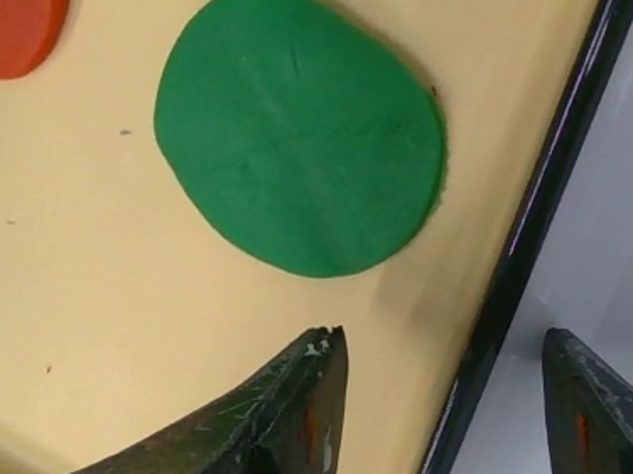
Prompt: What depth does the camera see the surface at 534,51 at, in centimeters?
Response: 13.2

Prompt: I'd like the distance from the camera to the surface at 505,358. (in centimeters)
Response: 15.3

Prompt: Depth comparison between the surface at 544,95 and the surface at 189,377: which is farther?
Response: surface at 189,377

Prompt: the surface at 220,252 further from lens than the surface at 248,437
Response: yes

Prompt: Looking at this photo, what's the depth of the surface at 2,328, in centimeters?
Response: 22.5

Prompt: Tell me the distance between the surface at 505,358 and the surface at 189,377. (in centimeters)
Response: 8.5

